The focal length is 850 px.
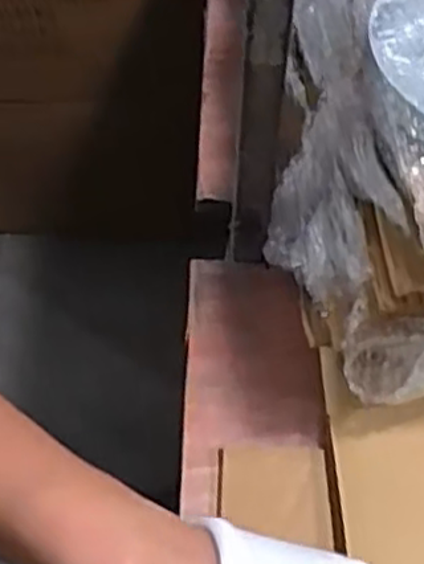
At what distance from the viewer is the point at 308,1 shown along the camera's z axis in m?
0.487

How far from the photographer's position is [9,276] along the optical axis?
129.3cm

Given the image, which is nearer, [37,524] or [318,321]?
[37,524]

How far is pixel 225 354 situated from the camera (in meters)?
0.481

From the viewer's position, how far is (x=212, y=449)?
0.451 metres

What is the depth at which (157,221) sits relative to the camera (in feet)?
3.882

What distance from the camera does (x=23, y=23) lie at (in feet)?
3.218

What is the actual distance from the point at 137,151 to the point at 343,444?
2.412ft

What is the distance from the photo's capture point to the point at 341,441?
440 millimetres

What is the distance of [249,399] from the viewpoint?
469mm

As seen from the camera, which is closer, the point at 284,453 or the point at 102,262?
the point at 284,453

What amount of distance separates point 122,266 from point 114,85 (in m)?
0.282

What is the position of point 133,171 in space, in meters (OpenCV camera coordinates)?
(-0.107, -0.149, 1.138)

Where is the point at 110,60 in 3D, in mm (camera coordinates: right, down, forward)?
(-125, -274, 1032)

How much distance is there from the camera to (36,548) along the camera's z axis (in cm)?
30.8

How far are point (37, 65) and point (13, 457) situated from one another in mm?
785

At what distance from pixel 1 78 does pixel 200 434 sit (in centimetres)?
70.6

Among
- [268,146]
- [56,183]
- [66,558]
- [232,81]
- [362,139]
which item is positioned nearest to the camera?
[66,558]

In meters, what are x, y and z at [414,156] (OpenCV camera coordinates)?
(0.079, -0.050, 0.339)

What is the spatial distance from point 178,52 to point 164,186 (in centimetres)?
19.6

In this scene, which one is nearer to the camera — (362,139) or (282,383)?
(362,139)

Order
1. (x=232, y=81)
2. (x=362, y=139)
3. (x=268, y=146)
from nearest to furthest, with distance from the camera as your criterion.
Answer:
(x=362, y=139), (x=268, y=146), (x=232, y=81)

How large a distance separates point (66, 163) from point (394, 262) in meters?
0.809
